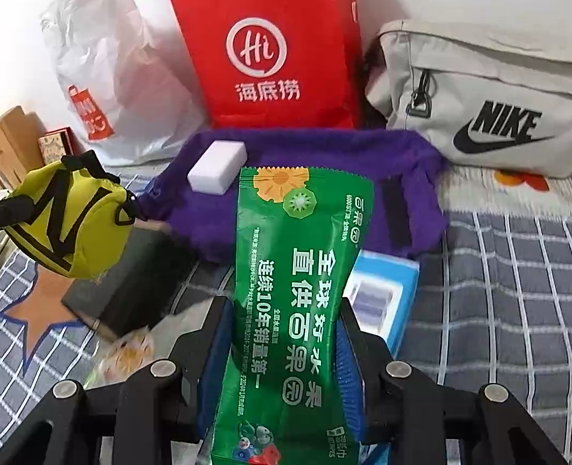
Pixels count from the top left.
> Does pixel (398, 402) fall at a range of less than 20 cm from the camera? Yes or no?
Yes
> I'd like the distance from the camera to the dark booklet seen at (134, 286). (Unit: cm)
27.6 cm
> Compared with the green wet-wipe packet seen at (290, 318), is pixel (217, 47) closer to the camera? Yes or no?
No
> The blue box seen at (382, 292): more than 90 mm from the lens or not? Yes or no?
Yes
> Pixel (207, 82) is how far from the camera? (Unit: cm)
45.4 cm
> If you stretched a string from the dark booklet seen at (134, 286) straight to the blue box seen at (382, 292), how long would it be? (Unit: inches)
8.3 in
